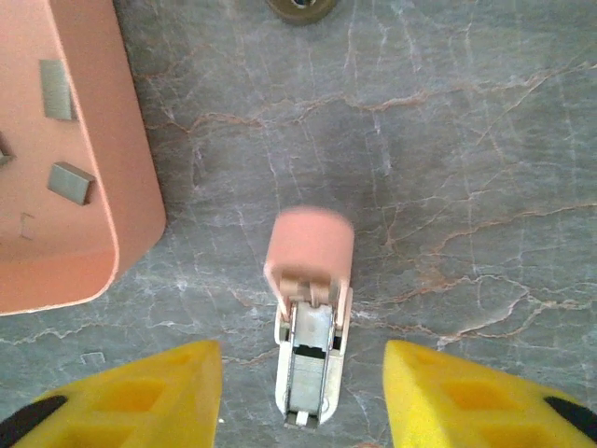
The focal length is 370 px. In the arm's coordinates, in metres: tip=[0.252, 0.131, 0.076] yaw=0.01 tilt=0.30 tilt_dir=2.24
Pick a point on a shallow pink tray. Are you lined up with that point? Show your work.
Shallow pink tray: pixel (65, 249)
Spot straight below the gripper: (324, 295)
Error right in the picture ≈ -0.124 m
Error up in the picture ≈ 0.005 m
Picture right, in the arm's axes = (cos(yaw), sin(yaw)) = (cos(0.01), sin(0.01)) = (1.000, 0.010)
Picture up, in the arm's axes = (-sin(yaw), cos(yaw)) = (-0.010, 1.000)
Move = error right * picture right + error up * picture up = -0.124 * (1.000, 0.010) + 0.005 * (-0.010, 1.000) = (-0.124, 0.004) m
Target = tip + move = (0.252, 0.131) + (-0.124, 0.004) = (0.128, 0.135) m
Length of the move = sqrt((-0.124)^2 + 0.004^2) = 0.124 m
Lined up (within 0.02 m)? 0.124 >= 0.02, so no
